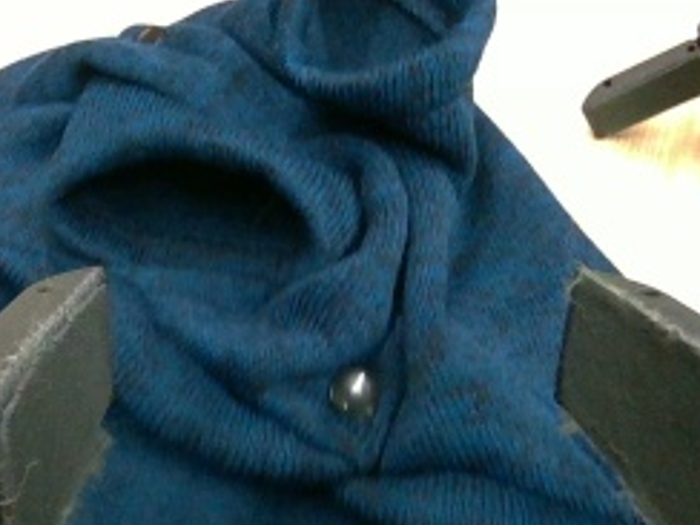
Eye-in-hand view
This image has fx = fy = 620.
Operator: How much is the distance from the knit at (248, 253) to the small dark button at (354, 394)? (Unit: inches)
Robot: About 1.9 inches
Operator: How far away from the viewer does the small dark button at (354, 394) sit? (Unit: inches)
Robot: About 5.6 inches
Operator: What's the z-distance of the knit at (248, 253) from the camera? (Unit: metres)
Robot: About 0.163 metres
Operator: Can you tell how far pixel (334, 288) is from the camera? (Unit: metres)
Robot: About 0.144 metres
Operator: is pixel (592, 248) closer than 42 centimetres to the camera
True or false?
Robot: True
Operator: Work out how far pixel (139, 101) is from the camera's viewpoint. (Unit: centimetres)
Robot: About 17.0 centimetres
